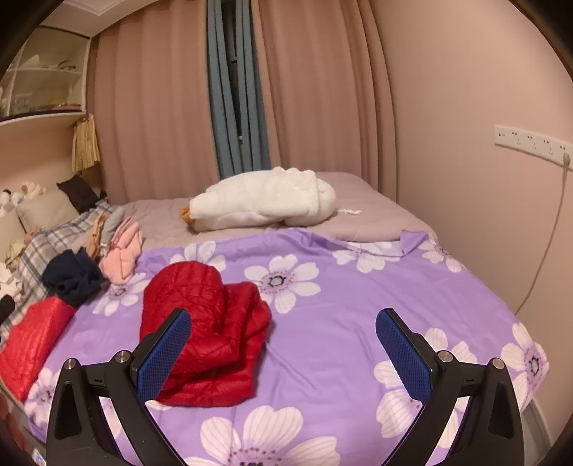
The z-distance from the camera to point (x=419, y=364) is 0.06 m.
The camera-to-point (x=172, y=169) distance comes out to 1.39 m.
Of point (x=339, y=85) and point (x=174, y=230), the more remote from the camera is point (x=339, y=85).
